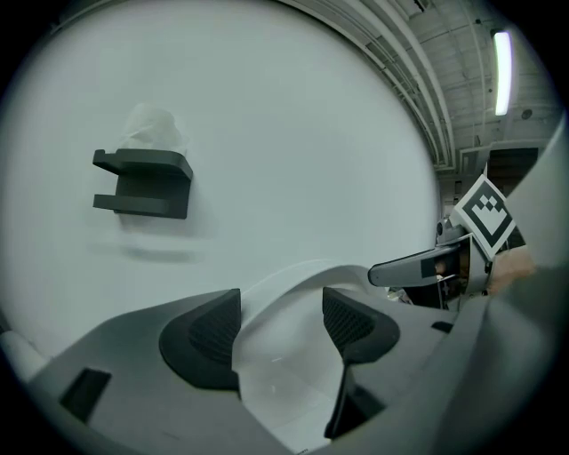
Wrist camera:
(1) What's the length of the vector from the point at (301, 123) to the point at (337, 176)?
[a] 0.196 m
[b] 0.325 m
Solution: [a]
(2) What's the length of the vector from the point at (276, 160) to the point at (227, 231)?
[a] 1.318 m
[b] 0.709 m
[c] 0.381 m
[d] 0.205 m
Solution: [d]
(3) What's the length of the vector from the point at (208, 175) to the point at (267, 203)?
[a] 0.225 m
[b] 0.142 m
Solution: [b]
